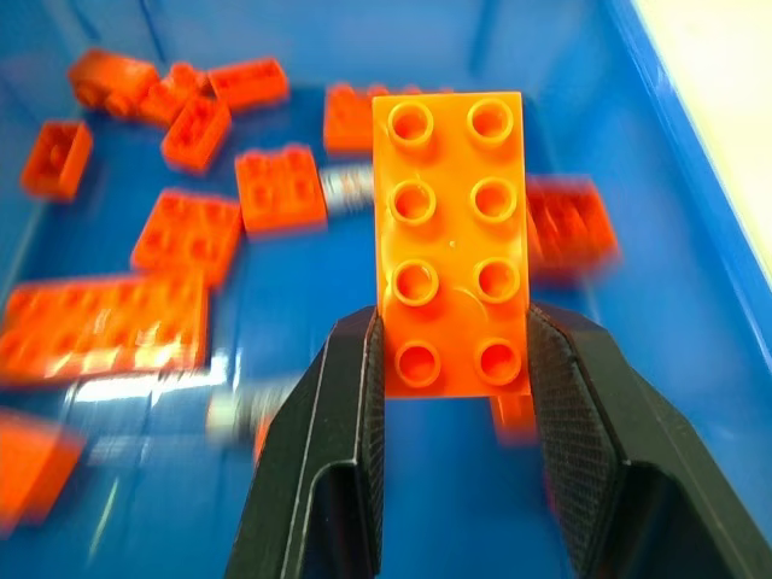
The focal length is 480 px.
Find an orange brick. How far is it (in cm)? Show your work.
Location: (449, 169)
Edge pixels: (447, 95), (456, 395)
Size in the image = √((456 - 447)² + (395 - 95)²) = 300 px
Real size ≈ 6.0 cm
Distance = focal length × real size / size in the image = 480 × 6.0 / 300 = 9.6 cm
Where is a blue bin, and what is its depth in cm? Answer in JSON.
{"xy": [148, 507], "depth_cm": 13.9}
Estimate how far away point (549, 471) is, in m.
0.077
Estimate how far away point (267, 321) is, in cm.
17.1
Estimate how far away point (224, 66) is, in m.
0.215
